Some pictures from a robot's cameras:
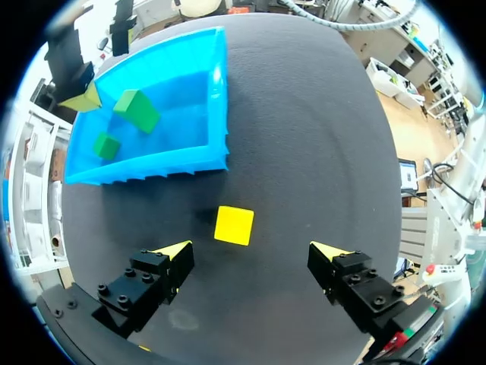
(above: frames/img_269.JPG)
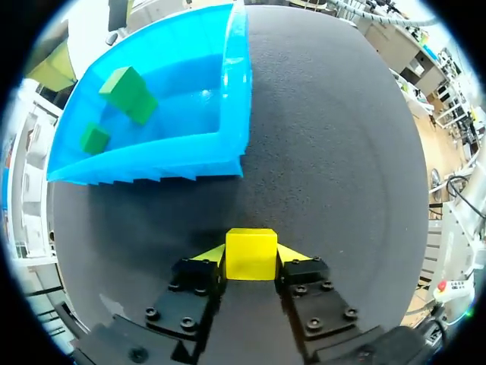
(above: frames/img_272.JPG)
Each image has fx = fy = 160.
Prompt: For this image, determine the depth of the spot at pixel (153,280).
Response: 4.5 inches

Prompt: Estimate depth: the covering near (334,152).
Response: 5.0 inches

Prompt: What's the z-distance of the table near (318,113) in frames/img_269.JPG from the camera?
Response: 7.0 inches

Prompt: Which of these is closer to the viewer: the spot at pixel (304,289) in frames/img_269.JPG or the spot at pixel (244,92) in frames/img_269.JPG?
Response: the spot at pixel (304,289) in frames/img_269.JPG

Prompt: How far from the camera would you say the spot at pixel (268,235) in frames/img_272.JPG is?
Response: 3.5 inches

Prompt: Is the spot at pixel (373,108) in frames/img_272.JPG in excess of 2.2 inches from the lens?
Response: yep

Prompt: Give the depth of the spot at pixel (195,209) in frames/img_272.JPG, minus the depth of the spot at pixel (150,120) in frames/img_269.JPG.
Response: -1.3 inches

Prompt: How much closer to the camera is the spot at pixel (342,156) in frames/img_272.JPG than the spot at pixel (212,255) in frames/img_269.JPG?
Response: 1.3 inches

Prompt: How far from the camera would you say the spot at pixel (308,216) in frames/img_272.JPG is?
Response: 4.7 inches

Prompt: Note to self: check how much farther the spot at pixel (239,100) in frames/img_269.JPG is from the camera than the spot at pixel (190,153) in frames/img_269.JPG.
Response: 3.2 inches

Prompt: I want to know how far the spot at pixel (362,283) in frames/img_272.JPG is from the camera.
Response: 4.2 inches

